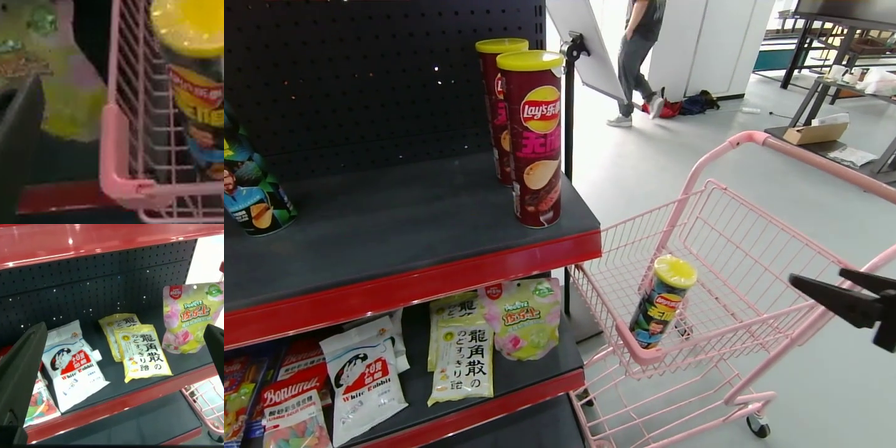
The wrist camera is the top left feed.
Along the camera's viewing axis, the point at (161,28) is 29.5 cm out.
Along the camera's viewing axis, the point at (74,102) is 60.2 cm out.
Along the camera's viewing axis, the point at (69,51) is 53.4 cm out.
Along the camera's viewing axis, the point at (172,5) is 30.0 cm out.
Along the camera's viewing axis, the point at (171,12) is 29.8 cm out.
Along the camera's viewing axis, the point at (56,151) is 67.4 cm out.
